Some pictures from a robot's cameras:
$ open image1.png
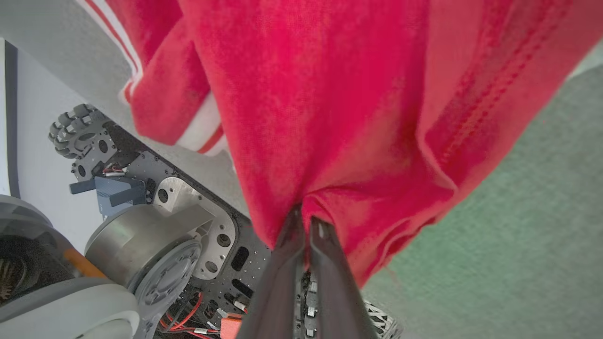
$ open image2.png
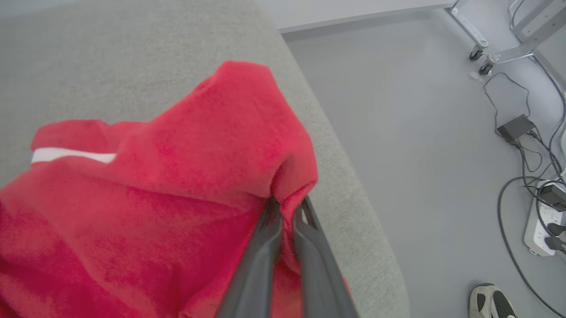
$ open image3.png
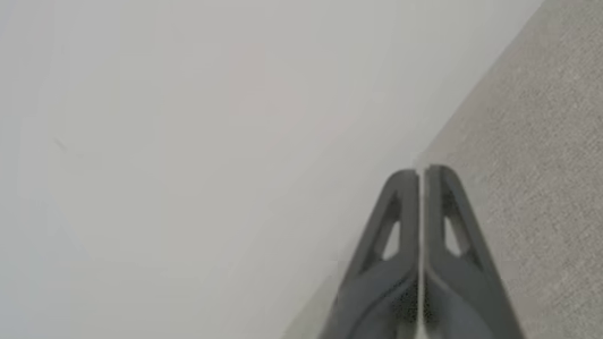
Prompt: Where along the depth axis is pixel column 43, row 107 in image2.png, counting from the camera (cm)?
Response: Somewhere near 19.1 cm.

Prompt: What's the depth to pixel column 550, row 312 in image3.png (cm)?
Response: About 23.9 cm from the camera.

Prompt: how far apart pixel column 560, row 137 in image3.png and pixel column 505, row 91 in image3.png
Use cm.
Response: It's about 9.1 cm.

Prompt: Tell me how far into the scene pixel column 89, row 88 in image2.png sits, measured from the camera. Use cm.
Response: It's about 20.6 cm away.

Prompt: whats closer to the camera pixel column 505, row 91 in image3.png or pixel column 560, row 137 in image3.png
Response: Pixel column 560, row 137 in image3.png.

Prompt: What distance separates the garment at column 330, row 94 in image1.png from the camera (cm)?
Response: Its depth is about 7.6 cm.

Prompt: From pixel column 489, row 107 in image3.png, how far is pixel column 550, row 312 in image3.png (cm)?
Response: Close to 17.4 cm.

